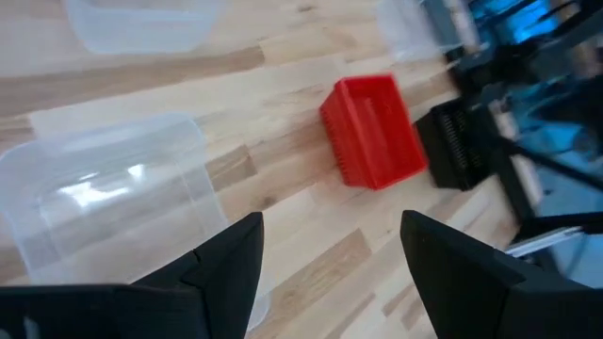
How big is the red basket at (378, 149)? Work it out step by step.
Real size: about 17.3 cm
Opposite edges: (350, 78), (390, 184)
Size in the image = sqrt((390 - 350)^2 + (184 - 78)^2) = 113 px
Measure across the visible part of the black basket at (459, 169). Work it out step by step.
Real size: about 15.2 cm
Opposite edges: (436, 107), (467, 190)
Size in the image = sqrt((467 - 436)^2 + (190 - 107)^2) = 89 px
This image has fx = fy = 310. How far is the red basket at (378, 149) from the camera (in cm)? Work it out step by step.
Distance from the camera = focal length * real size / size in the image = 310 * 17.3 / 113 = 47.5 cm
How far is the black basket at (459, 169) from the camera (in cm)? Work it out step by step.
Distance from the camera = focal length * real size / size in the image = 310 * 15.2 / 89 = 52.9 cm
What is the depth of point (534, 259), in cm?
72.6
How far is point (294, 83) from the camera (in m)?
0.439
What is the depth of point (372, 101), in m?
0.493
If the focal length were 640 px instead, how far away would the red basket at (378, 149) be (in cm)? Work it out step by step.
Distance from the camera = focal length * real size / size in the image = 640 * 17.3 / 113 = 98.0 cm
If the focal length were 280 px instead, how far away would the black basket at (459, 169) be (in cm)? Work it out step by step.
Distance from the camera = focal length * real size / size in the image = 280 * 15.2 / 89 = 47.8 cm
